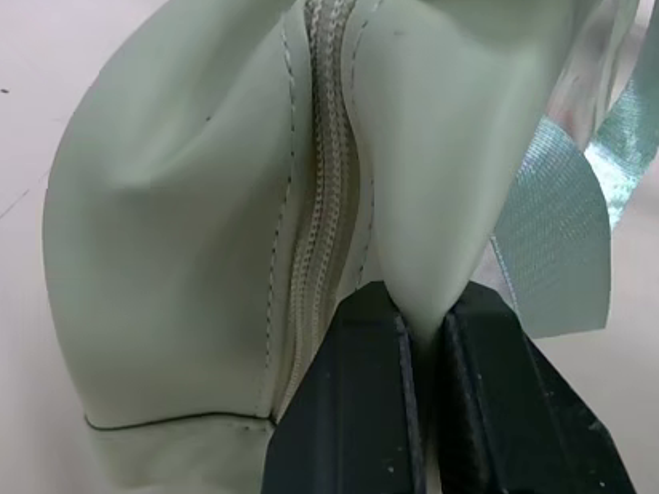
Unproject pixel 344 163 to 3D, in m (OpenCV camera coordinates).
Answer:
(0.002, -0.013, 0.096)

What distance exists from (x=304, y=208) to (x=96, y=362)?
0.184 ft

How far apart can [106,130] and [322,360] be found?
6.5 centimetres

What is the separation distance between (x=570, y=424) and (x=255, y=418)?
77 millimetres

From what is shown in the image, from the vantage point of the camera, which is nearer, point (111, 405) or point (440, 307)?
point (440, 307)

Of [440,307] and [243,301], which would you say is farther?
[243,301]

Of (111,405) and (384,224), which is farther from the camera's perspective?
(111,405)

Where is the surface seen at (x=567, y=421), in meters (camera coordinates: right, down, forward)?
(0.025, 0.018, 0.064)

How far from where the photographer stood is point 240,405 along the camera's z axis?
0.127 m

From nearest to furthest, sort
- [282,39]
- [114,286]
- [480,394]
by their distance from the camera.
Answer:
[480,394], [282,39], [114,286]

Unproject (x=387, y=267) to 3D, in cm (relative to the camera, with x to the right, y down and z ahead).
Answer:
(0.8, 0.3, 8.5)

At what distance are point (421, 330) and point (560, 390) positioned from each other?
2.1cm

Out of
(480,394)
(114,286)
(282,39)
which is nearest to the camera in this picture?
(480,394)

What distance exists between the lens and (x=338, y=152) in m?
0.096

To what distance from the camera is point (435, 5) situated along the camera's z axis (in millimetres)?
87

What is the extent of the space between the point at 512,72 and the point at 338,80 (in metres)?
0.025

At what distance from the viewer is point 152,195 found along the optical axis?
0.107 meters

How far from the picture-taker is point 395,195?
84 mm

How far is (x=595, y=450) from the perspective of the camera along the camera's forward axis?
0.062 m

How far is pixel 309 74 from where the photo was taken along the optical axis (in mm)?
93

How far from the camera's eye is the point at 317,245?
105 mm

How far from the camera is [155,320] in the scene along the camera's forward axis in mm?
119

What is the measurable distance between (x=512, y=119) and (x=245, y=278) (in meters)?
0.054
